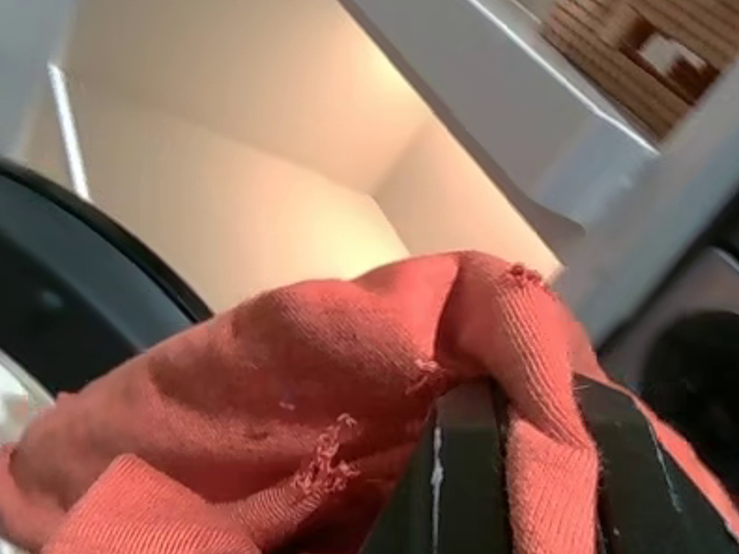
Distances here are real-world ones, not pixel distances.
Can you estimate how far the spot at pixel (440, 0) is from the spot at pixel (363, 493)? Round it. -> 24 cm.
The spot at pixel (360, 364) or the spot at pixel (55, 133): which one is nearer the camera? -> The spot at pixel (360, 364).
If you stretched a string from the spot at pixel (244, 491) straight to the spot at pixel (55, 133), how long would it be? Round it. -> 77 cm.
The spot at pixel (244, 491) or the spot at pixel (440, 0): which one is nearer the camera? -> The spot at pixel (244, 491).
